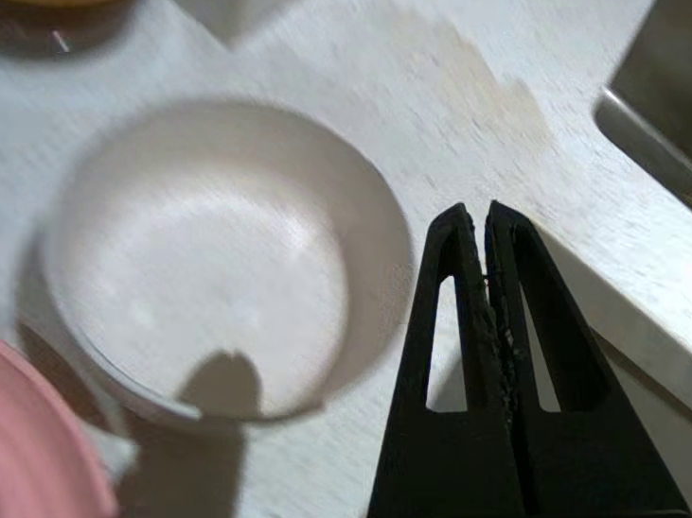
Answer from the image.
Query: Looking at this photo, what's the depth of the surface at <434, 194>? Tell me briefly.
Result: Close to 30.7 centimetres.
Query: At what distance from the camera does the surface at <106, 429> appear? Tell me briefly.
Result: Maybe 22.3 centimetres.
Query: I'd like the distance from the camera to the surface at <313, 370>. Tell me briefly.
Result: 25.0 centimetres or so.
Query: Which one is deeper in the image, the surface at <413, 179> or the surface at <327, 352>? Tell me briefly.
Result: That's the surface at <413, 179>.
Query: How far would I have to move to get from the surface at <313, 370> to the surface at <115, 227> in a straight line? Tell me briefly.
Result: roughly 9.3 centimetres
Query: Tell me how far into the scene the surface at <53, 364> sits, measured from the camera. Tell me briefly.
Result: Roughly 22.1 centimetres from the viewpoint.
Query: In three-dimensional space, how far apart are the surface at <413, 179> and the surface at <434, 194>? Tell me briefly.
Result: About 1.3 centimetres, straight-line.
